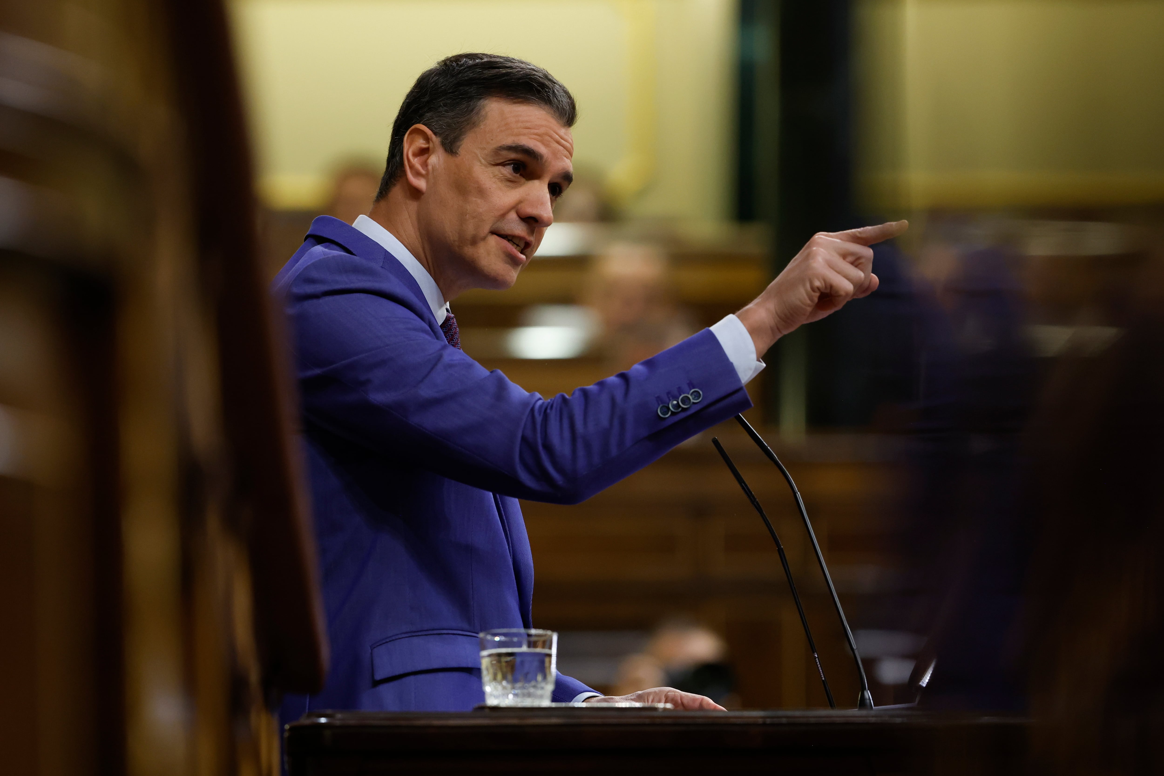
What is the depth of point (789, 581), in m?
7.818
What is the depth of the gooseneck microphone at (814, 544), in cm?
777.0
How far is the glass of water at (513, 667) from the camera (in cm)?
761.8
